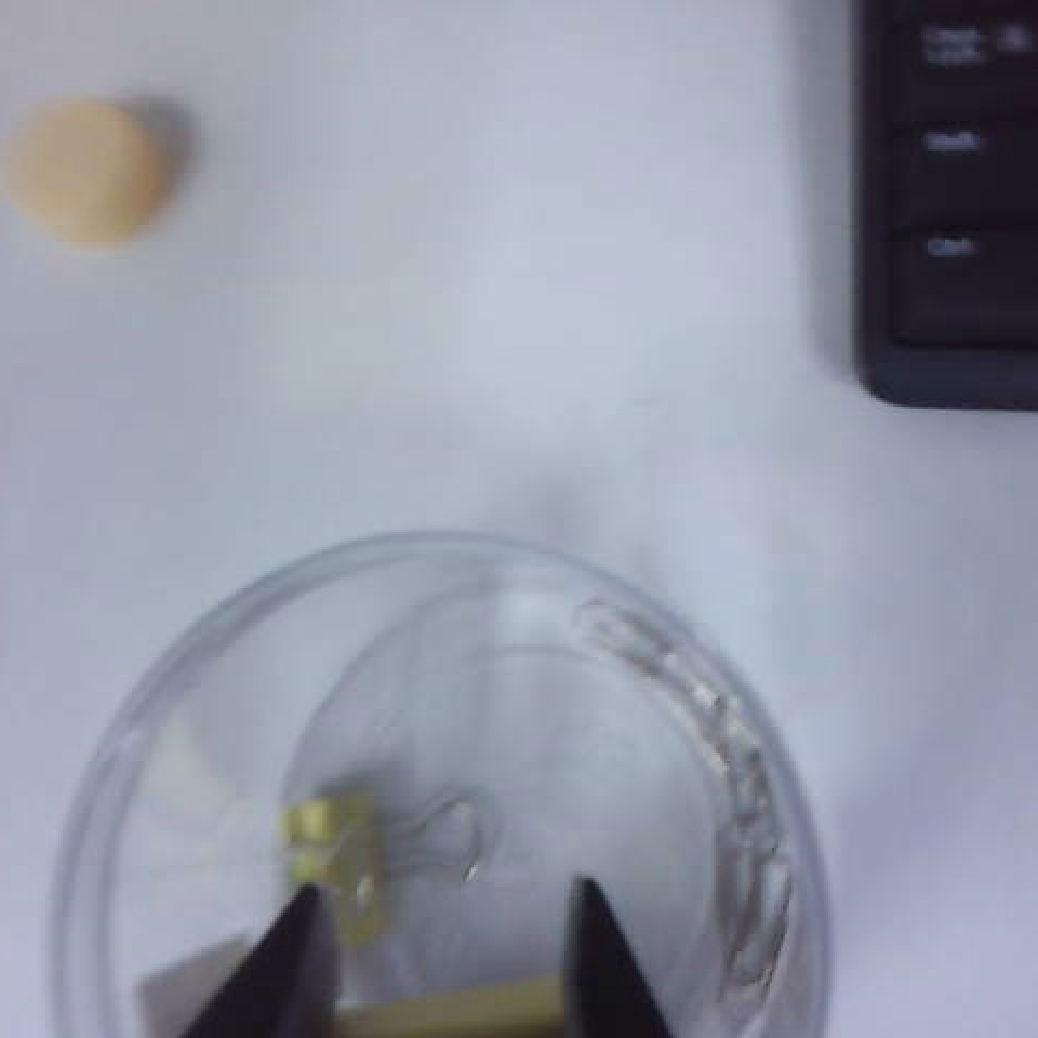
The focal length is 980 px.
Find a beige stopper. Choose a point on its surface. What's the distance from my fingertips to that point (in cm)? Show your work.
Where the fingertips would meet: pixel (452, 915), depth ≈ 9.5 cm
Beige stopper: pixel (85, 167), depth ≈ 22.4 cm
Forward = object depth - fingertip depth = 22.4 - 9.5 = 12.9 cm
Right of the fingertips ≈ -9.6 cm
Down from the fingertips ≈ -11.8 cm
Distance = √(forward² + right² + down²) = √(12.9² + (-9.6)² + (-11.8)²) = 19.9 cm
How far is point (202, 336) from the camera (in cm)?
21.5
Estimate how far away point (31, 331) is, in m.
0.223
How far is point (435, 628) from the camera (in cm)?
19.2
